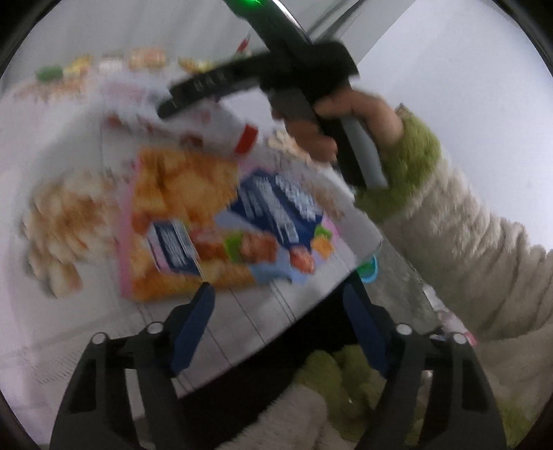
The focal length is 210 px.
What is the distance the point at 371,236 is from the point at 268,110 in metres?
0.332

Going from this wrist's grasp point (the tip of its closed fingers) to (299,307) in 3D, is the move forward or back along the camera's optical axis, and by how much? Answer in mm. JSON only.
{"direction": "forward", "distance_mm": 45}

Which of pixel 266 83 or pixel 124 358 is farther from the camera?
pixel 266 83

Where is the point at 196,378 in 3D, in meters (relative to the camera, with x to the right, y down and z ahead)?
(-0.051, 0.092, 0.106)

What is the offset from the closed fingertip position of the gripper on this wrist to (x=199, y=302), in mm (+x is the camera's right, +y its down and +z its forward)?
(-37, -2, -36)

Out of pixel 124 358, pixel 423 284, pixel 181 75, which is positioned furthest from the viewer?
pixel 423 284

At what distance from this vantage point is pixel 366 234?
30.4 cm

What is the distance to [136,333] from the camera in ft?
0.334

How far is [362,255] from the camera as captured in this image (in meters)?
0.269

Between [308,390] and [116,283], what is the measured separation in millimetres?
174

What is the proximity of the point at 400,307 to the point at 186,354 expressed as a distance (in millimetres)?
1369

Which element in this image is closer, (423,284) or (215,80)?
(215,80)

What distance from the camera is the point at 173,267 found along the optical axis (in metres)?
0.135

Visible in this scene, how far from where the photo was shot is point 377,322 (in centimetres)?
7.9

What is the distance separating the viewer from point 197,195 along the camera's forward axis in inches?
6.93

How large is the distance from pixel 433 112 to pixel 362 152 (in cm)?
182.7

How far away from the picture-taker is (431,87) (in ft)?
3.558

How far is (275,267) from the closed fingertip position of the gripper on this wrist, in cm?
5.1

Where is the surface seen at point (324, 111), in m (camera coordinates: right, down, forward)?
(0.035, -0.090, 0.136)

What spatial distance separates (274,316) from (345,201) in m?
0.229

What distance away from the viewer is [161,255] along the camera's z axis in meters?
0.136

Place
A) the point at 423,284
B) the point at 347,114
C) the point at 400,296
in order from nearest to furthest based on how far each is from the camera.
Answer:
the point at 347,114 < the point at 400,296 < the point at 423,284

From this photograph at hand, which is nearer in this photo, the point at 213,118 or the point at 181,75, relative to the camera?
the point at 213,118

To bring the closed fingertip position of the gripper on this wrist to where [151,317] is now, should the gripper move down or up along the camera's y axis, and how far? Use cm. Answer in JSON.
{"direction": "down", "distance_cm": 1.9}

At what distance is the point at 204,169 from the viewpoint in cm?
19.6

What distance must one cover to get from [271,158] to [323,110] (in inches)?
6.37

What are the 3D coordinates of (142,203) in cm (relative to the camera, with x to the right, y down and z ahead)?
(-10.9, -2.5, 14.8)
